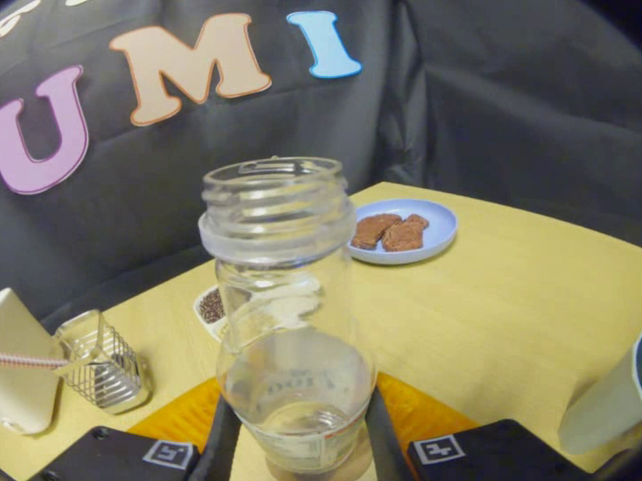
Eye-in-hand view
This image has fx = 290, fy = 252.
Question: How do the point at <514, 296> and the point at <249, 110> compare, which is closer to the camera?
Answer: point at <514, 296>

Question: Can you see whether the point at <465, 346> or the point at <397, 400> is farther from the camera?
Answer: point at <465, 346>

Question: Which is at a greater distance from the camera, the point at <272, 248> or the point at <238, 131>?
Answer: point at <238, 131>

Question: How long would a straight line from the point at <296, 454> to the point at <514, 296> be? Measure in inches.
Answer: 14.2

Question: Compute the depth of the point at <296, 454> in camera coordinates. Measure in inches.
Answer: 3.9

